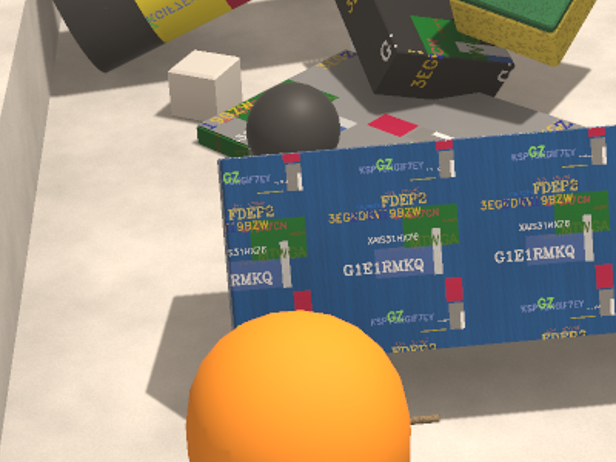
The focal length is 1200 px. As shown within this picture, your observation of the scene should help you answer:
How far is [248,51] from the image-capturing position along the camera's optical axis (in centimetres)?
72.8

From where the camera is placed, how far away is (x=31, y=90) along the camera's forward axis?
608 mm

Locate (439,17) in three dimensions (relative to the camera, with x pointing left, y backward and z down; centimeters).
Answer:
(-6.9, -63.9, -11.2)

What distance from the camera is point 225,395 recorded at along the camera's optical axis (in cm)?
35.4

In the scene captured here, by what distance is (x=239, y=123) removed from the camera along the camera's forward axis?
24.58 inches

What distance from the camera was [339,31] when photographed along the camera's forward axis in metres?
0.748

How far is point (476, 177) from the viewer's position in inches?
16.77

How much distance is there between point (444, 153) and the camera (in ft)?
1.392

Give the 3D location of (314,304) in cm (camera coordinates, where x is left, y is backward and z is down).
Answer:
(-0.2, -42.4, 2.6)

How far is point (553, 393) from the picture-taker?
1.489 ft

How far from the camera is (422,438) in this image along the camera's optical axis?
1.425 feet
